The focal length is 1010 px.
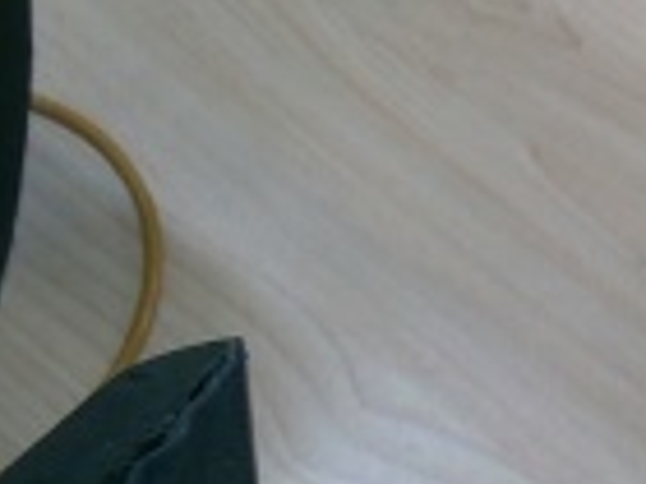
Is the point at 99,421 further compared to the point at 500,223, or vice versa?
the point at 500,223

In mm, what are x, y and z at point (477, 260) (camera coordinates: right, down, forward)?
(51, 6, 328)

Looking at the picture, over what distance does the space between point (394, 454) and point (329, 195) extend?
3.72 inches

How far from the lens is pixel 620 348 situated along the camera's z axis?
0.307 metres

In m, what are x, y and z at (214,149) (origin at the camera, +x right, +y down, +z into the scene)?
(-0.034, -0.031, 0.361)

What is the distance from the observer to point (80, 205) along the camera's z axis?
0.355 m

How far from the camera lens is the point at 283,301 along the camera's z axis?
327mm

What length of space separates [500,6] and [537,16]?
15 millimetres

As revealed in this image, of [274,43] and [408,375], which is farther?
[274,43]

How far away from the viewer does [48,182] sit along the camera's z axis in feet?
1.184

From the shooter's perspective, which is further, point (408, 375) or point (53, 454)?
point (408, 375)

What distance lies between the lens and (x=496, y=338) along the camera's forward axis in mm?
313

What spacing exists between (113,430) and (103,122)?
0.299m

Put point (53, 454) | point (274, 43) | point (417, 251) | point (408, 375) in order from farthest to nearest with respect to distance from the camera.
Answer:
1. point (274, 43)
2. point (417, 251)
3. point (408, 375)
4. point (53, 454)

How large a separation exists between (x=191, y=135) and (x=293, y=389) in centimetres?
10.3

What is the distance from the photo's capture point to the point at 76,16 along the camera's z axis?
15.65 inches

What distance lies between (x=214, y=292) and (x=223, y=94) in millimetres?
79

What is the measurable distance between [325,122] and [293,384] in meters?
0.100

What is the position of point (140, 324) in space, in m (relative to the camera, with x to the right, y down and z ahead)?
(-0.053, 0.026, 0.325)

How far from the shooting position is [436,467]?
0.962 feet

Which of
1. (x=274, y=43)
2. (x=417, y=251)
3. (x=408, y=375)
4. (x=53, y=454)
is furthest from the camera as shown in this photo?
(x=274, y=43)

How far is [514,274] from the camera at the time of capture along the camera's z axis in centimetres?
32.4

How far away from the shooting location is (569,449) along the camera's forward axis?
29.1 cm
